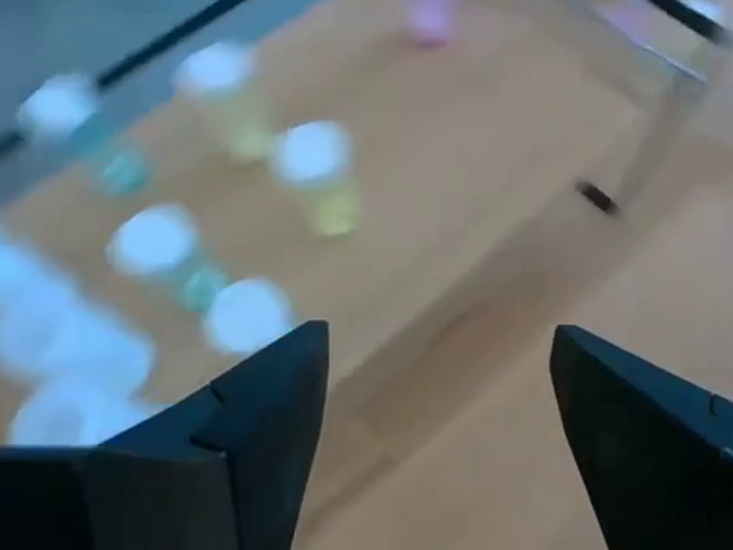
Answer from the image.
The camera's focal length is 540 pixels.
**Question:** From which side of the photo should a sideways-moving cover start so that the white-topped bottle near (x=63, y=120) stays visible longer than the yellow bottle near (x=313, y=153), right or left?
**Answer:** right

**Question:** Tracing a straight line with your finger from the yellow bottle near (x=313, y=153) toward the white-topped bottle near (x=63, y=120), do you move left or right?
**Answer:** left

